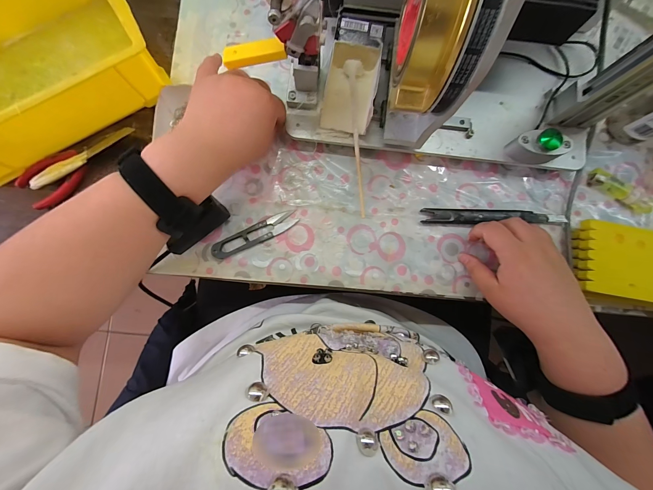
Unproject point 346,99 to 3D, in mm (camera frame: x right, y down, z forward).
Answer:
(23, -163, 310)

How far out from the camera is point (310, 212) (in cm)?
33.0

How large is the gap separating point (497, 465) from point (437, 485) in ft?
0.13

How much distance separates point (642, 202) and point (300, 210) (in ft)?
1.31

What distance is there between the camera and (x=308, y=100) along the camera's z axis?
0.31 meters

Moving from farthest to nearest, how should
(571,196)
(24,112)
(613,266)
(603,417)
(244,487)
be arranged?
1. (613,266)
2. (571,196)
3. (24,112)
4. (603,417)
5. (244,487)

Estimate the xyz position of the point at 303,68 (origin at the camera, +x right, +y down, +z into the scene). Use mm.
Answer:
(-24, -179, 281)

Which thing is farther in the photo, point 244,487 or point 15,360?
point 15,360

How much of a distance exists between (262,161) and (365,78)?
0.489 ft

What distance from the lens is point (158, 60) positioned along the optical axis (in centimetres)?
34.2

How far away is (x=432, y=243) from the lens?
328mm

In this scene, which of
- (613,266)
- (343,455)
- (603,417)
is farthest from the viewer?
(613,266)

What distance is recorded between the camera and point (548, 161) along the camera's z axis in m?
0.32

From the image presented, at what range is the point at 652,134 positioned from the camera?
315 mm

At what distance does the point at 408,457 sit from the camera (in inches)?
6.57

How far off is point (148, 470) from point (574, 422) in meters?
0.32

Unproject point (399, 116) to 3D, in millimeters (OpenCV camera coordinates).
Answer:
(79, -138, 299)

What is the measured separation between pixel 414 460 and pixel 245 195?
0.29 metres

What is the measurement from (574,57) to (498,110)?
120 mm

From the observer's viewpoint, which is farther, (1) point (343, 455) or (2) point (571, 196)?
(2) point (571, 196)

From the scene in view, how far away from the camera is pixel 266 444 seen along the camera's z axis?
0.490 ft

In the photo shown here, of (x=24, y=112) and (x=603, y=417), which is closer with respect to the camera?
(x=603, y=417)

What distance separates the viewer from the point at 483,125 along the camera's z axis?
0.32m
